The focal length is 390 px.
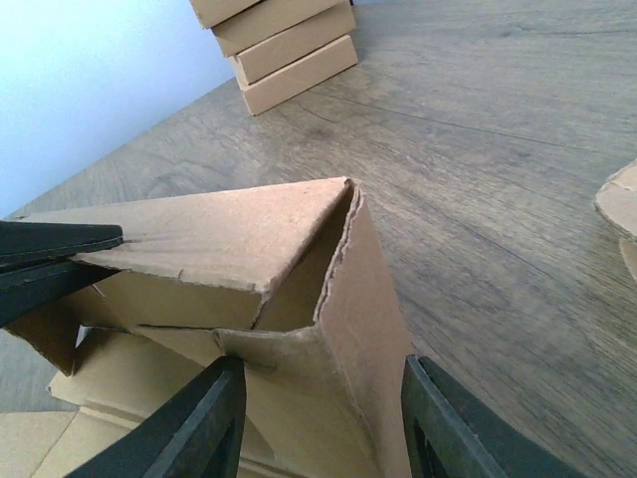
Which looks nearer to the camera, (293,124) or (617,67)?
(617,67)

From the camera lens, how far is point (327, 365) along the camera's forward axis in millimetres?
78

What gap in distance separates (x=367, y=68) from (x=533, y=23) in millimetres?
158

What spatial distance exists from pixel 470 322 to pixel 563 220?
70 millimetres

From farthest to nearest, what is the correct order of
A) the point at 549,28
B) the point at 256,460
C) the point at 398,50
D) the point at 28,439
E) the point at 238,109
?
the point at 238,109 → the point at 398,50 → the point at 549,28 → the point at 28,439 → the point at 256,460

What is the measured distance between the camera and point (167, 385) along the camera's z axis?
203 millimetres

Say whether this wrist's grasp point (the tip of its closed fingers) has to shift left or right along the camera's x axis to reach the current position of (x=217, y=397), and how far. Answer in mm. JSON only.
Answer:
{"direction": "left", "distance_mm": 20}

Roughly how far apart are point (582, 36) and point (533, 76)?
0.198ft

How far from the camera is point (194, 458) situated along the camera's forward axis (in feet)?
0.202

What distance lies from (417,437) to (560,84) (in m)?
0.272

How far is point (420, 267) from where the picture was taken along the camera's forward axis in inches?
7.62

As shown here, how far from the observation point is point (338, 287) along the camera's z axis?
0.086 metres

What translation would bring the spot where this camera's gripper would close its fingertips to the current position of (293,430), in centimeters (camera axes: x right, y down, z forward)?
(-0.8, 2.1, 1.7)

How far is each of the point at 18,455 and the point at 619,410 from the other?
27.5 cm

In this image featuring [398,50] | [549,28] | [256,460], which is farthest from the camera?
[398,50]

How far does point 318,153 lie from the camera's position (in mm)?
320

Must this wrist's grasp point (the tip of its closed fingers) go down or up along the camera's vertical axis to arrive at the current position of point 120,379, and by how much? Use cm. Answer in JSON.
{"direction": "down", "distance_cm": 4.4}

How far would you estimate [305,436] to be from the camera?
0.111 meters

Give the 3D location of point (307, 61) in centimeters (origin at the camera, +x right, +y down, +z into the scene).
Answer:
(-1.0, -19.3, 42.0)

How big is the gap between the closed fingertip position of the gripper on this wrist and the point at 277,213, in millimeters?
44

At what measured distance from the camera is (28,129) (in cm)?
56.0

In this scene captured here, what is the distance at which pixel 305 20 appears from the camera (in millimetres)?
399

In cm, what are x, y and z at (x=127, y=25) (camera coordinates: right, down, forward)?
(-27.9, -31.6, 56.8)

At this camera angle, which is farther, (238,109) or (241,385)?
(238,109)

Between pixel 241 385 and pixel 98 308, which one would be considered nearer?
pixel 241 385

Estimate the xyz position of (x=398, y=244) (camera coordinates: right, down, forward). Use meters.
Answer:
(0.044, 0.003, 0.211)

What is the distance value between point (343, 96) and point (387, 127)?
10.0 cm
